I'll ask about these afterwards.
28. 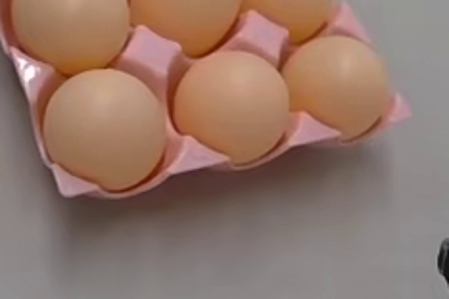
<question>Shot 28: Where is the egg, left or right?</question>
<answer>left</answer>
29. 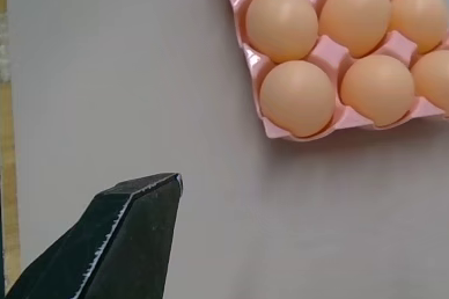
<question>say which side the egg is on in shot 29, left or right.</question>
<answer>right</answer>
